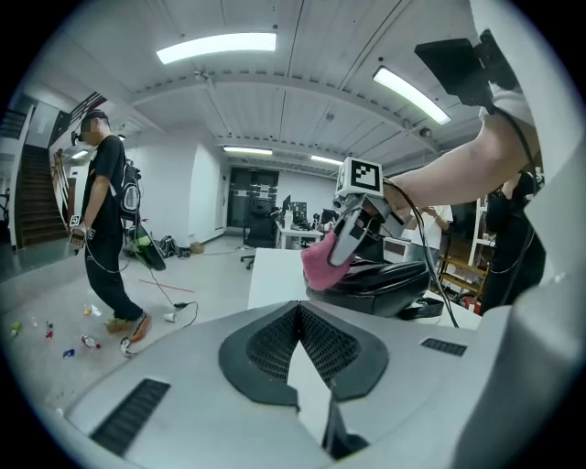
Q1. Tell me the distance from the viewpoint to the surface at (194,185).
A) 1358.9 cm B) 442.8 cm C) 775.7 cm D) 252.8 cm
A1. D)

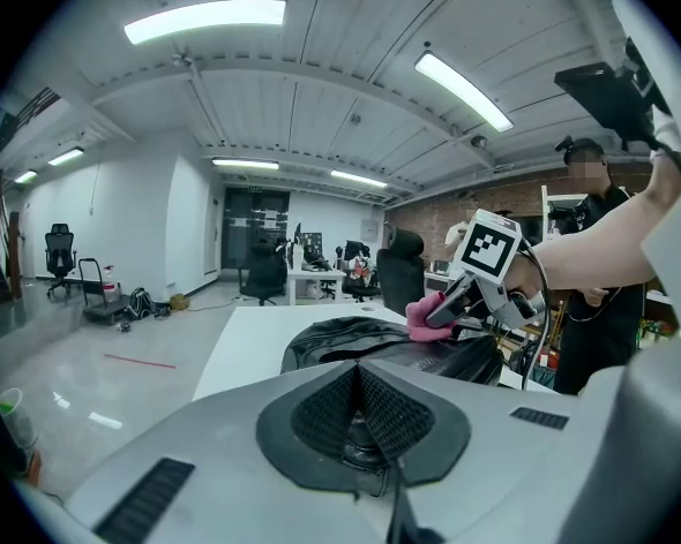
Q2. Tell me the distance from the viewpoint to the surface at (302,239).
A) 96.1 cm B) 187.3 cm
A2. B)

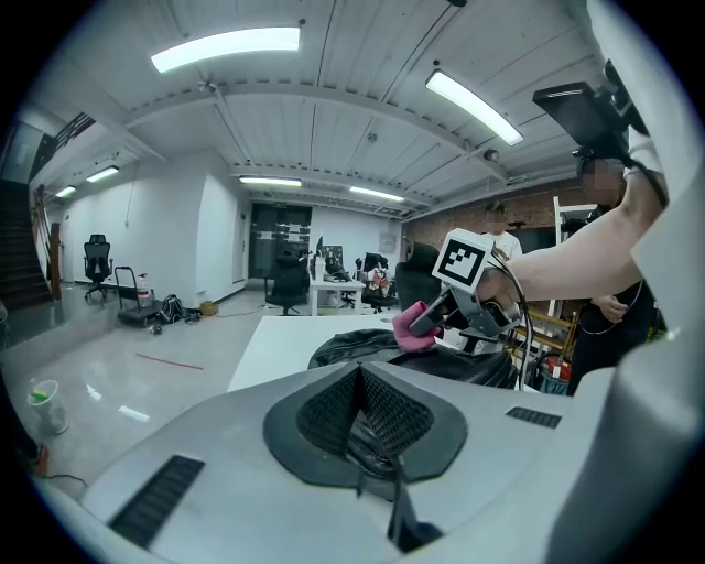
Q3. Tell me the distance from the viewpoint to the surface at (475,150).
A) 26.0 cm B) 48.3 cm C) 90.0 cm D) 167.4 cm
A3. D)

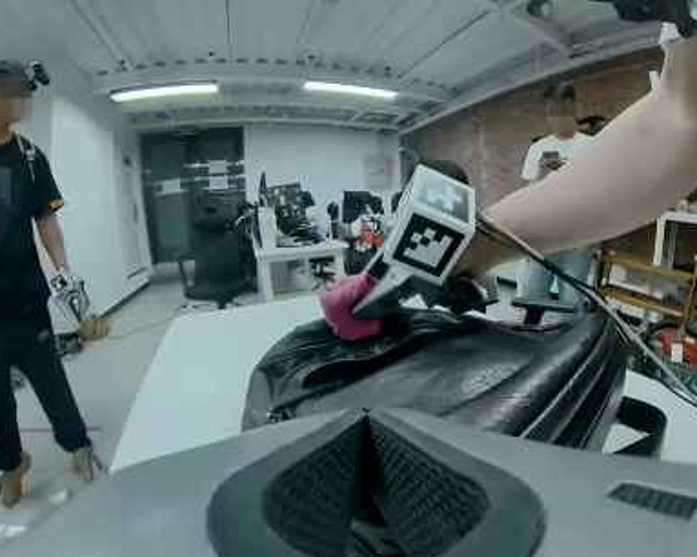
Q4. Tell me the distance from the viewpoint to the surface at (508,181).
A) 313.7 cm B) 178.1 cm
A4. A)

